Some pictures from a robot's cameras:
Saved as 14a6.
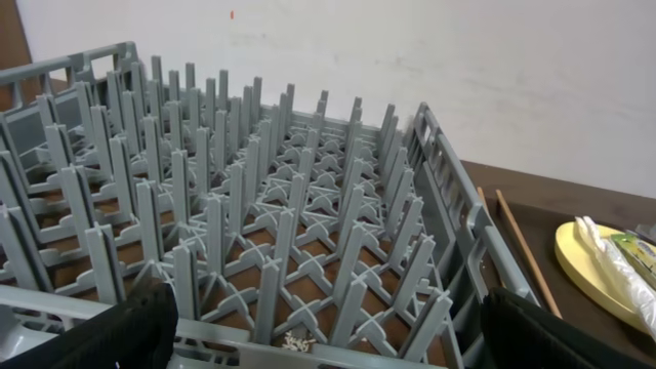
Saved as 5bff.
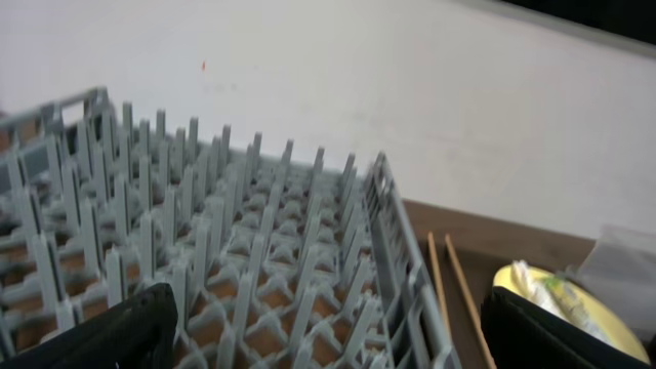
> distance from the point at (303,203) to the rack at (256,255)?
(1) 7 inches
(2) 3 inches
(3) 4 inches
(1)
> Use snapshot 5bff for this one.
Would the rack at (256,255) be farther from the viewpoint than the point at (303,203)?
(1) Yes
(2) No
(2)
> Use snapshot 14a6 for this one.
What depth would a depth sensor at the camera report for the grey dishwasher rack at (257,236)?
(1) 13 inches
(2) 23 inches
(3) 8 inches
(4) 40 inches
(1)
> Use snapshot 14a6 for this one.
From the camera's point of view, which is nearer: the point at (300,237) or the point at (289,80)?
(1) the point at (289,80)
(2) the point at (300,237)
(2)
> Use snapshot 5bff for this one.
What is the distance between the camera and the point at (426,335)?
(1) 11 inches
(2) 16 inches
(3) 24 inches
(1)
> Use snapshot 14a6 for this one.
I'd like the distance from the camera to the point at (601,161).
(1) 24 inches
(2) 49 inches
(1)
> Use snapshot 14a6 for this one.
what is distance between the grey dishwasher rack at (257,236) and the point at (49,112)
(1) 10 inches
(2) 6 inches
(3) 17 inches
(1)
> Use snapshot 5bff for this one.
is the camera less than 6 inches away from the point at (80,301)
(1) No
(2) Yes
(1)
